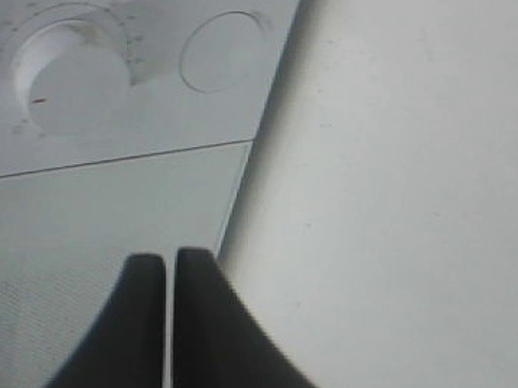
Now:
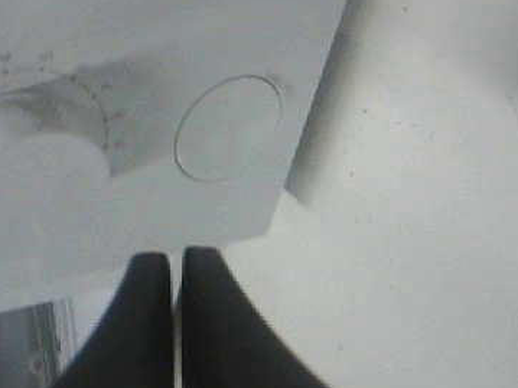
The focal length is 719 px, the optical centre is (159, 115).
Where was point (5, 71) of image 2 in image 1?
[60, 4]
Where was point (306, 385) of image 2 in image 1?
on the gripper
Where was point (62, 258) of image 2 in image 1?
[98, 143]
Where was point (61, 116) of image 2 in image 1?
[98, 37]
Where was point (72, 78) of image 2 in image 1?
[107, 10]
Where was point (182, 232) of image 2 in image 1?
[186, 128]
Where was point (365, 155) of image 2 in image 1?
[329, 75]
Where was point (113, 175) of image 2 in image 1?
[134, 82]
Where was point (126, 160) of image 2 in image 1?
[145, 72]
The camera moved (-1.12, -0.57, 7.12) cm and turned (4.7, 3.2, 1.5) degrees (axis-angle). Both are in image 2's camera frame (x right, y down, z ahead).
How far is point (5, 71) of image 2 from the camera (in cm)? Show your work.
Same point in image 1: (60, 4)
Lens distortion: small
With the camera's turn undone = (60, 4) rotated by (-4.7, -3.2, -1.5) degrees = (18, 66)
Shift in x = 18 - 5 = 13 px
Pixels from centre = 18 - 159 = -141 px
Depth = (focal length * move right - pixels from centre * move ahead) / shift = (719 * (-1.12) - (-141) * 7.12) / 13 = (-805.28 - (-1003.92)) / 13 = 198.64 / 13 = 15.3 cm
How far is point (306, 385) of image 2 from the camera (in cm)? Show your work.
Same point in image 1: it moves with the camera, so can't triangulate
Depth ~ 8.0 cm
